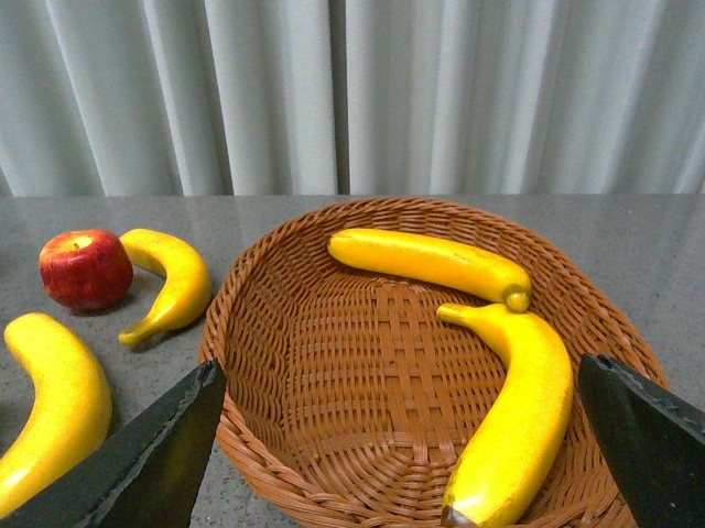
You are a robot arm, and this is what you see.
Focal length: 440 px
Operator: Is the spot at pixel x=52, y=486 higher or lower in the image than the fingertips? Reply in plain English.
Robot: The spot at pixel x=52, y=486 is lower in the image.
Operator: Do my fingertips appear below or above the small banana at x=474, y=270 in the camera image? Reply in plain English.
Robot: In the camera image, the fingertips are below the small banana at x=474, y=270.
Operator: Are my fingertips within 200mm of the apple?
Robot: no
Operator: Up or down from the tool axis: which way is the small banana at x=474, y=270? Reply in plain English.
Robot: Move down.
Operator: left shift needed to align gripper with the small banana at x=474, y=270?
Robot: no
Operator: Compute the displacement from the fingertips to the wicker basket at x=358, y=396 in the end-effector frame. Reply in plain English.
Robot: Head 5mm left, 146mm down and 131mm forward.
